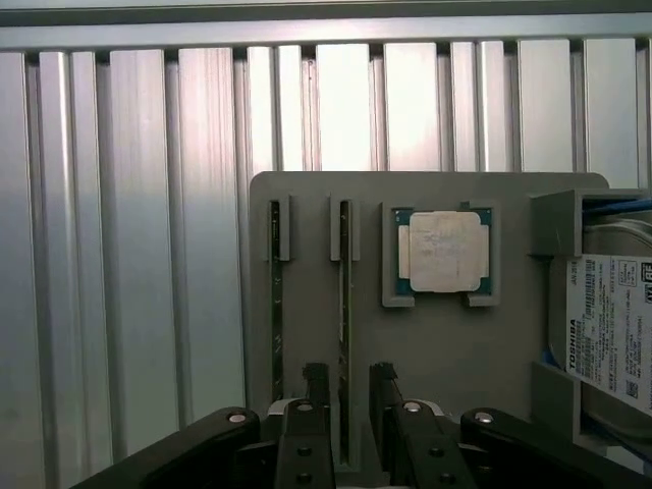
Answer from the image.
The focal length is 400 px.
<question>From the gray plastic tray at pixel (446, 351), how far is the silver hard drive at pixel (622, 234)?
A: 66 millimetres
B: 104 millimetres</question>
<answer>B: 104 millimetres</answer>
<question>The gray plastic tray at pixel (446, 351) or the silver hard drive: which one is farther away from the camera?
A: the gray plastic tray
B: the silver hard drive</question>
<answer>A: the gray plastic tray</answer>
